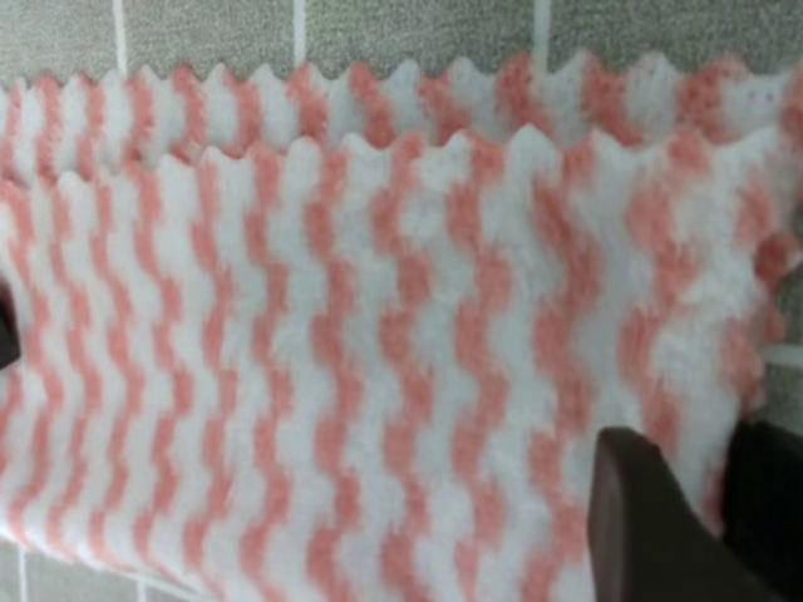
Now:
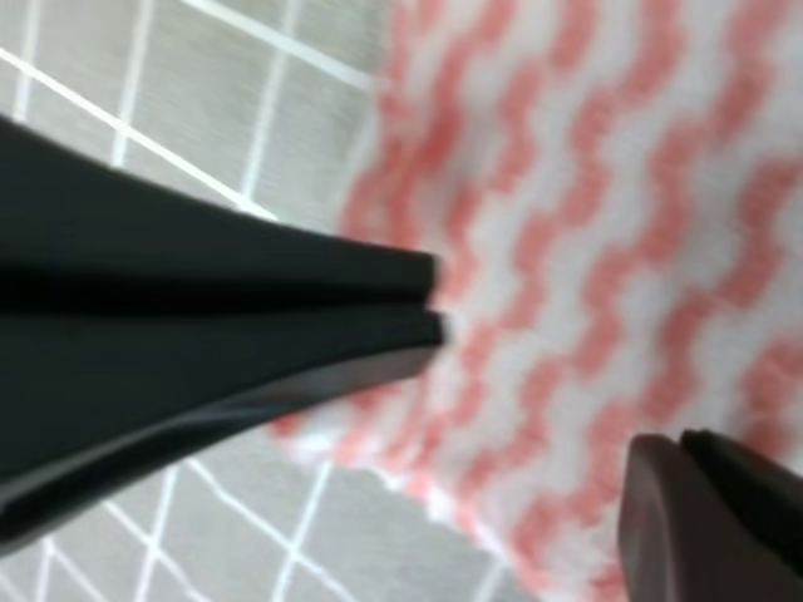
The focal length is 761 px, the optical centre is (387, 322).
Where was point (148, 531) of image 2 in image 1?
out of view
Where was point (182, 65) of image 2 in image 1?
out of view
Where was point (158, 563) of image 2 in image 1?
out of view
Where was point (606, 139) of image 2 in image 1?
[75, 232]
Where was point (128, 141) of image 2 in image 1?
out of view
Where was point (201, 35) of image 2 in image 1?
out of view
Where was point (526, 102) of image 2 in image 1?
[30, 226]
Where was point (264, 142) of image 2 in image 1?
out of view
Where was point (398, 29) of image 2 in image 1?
out of view
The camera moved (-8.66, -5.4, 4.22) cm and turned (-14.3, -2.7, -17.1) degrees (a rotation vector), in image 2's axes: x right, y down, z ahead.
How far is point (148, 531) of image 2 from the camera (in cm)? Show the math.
Match in image 1: out of view, so can't triangulate
Depth by eye ≈ 24.3 cm
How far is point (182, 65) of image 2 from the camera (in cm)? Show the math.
Match in image 1: out of view, so can't triangulate
Depth by eye ≈ 19.1 cm
